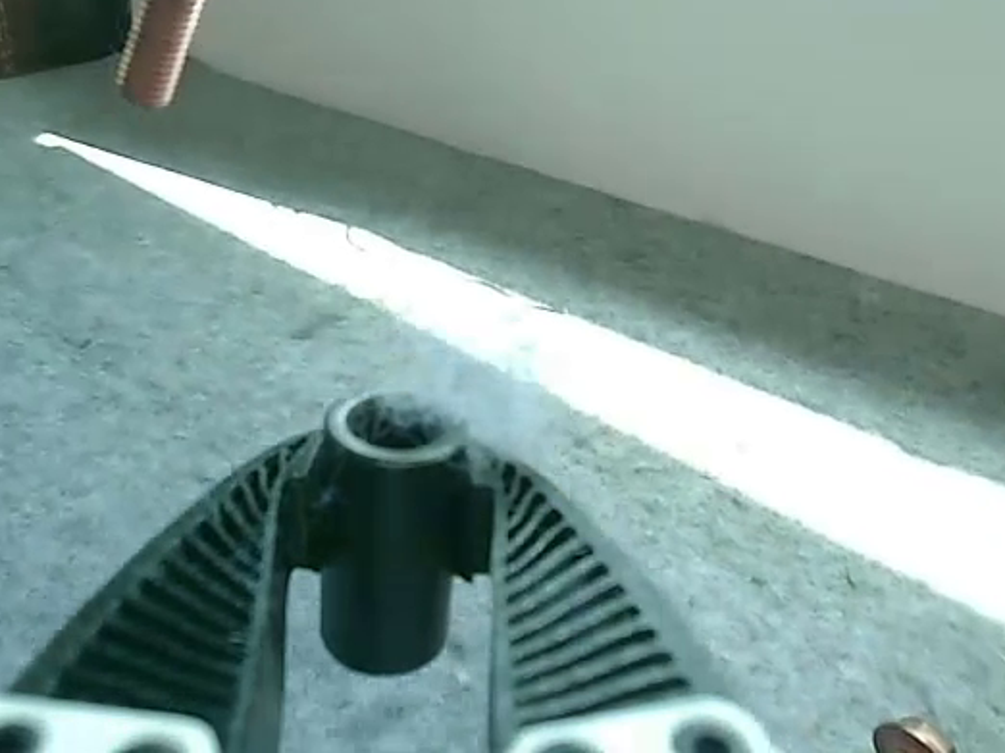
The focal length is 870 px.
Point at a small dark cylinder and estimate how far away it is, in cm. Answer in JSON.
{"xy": [387, 453], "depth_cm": 11.0}
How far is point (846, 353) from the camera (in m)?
0.388
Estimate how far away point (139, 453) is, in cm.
31.9
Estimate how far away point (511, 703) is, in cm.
8.0
